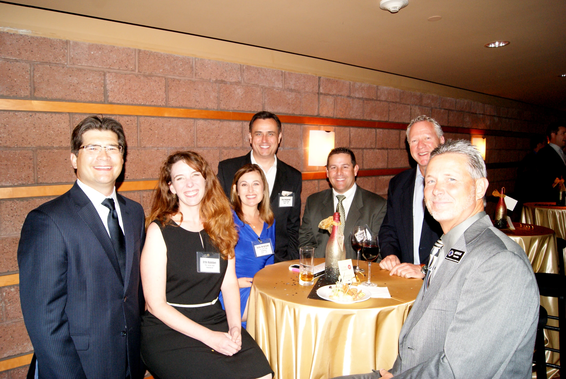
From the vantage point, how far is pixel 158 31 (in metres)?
3.09

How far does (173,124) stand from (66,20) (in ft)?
3.70

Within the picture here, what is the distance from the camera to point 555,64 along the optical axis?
15.2 ft

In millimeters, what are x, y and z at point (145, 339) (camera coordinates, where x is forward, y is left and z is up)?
(1898, 776, -849)

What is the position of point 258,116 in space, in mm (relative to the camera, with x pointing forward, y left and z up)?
(3205, 235, 696)

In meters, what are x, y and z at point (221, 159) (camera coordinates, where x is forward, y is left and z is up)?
(3.58, 0.66, 0.32)

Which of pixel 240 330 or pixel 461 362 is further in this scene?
pixel 240 330

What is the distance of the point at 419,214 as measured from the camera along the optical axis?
8.35ft

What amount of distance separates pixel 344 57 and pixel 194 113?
6.67ft

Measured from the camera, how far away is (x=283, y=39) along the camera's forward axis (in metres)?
3.46

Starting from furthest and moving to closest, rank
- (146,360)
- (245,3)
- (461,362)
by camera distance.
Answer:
1. (245,3)
2. (146,360)
3. (461,362)

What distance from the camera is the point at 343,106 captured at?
15.1 ft

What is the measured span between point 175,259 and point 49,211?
2.29 ft

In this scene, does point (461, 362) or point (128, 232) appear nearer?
point (461, 362)

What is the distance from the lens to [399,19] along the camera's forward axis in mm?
2930

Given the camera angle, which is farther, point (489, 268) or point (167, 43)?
point (167, 43)

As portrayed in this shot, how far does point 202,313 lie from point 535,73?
19.4ft

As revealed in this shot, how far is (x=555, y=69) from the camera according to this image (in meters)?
4.93

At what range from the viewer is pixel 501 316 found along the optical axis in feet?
3.37

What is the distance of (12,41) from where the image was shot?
8.12ft

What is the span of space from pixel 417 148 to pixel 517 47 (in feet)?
8.34

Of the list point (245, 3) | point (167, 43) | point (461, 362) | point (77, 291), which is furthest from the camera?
point (167, 43)

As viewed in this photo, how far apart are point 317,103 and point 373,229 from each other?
196cm
